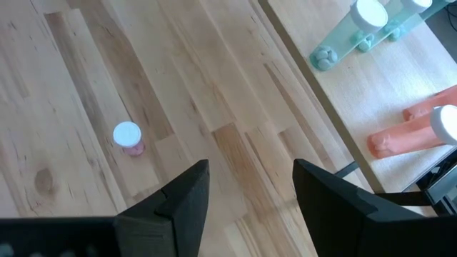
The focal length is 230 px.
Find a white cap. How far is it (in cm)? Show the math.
Pixel: (127, 131)
Edges: (113, 134), (141, 134)
Size in pixels = 141 − 113 = 28 px
Actual size ≈ 2.7 cm
Depth = focal length × actual size / size in pixels = 230 × 2.7 / 28 = 22.2 cm
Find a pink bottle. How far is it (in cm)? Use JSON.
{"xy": [427, 132], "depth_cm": 15.5}
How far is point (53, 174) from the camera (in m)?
0.260
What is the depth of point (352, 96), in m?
0.214
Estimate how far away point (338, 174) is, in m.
0.360
